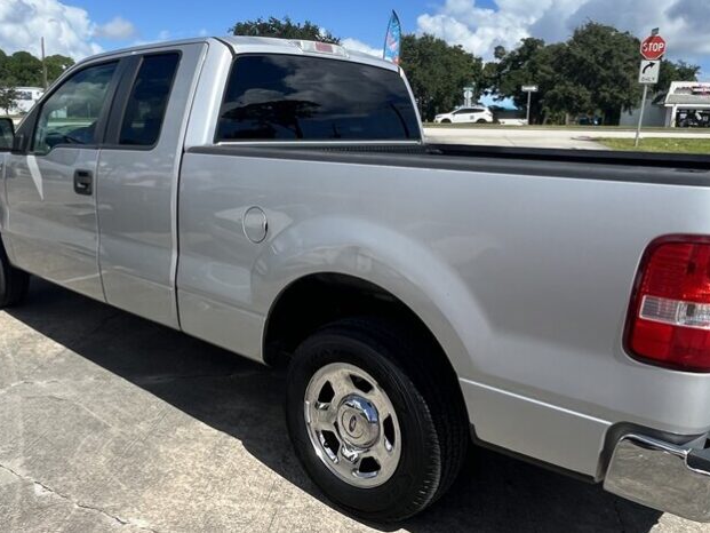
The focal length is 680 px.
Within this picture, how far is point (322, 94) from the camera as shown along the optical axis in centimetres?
387

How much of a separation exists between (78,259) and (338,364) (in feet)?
6.96

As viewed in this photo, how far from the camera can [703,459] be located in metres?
1.94

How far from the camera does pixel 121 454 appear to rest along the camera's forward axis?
3.23m

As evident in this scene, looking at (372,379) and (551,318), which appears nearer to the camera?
(551,318)

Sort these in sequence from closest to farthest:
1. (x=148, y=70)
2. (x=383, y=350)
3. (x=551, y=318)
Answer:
(x=551, y=318), (x=383, y=350), (x=148, y=70)

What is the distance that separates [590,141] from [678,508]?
24.3 m

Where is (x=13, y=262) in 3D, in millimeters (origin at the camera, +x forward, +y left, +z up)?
(4837, 2471, 29)

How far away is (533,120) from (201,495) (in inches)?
3023

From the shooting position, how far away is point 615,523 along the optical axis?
9.45 feet

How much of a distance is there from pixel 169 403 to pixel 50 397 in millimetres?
683

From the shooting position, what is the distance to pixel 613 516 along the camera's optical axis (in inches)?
115

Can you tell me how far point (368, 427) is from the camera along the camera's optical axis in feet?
8.75

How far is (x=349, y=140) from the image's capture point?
158 inches

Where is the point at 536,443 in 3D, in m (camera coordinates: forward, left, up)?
(2.24, -0.58, -0.57)

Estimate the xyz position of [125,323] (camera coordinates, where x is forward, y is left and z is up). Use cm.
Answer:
(516, 176, -43)

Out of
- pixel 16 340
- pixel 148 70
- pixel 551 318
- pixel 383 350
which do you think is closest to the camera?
pixel 551 318

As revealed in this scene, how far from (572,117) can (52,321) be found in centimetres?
6701

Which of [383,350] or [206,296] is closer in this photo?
[383,350]

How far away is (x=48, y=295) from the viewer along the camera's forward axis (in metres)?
5.84

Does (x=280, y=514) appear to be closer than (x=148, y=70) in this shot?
Yes

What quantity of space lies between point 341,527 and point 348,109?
2362 millimetres

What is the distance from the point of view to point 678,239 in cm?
186
